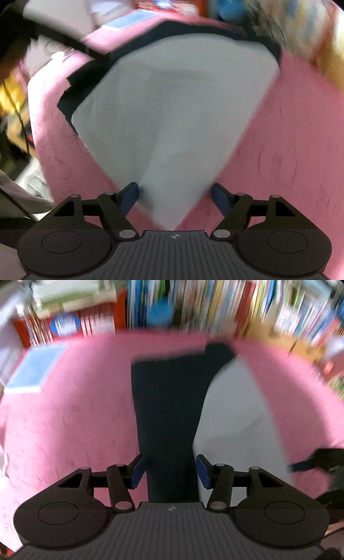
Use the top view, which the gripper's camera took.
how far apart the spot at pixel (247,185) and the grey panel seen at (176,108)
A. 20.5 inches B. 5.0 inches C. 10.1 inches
B. 5.0 inches
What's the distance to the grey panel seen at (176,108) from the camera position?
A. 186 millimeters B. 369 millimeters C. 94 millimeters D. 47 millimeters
A. 186 millimeters
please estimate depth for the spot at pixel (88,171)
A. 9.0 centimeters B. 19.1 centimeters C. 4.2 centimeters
B. 19.1 centimeters
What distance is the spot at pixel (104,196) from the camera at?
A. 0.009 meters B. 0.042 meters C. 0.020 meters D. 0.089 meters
D. 0.089 meters
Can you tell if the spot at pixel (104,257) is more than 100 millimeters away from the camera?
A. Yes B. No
B. No
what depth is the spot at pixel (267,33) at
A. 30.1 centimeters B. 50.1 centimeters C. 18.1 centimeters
A. 30.1 centimeters
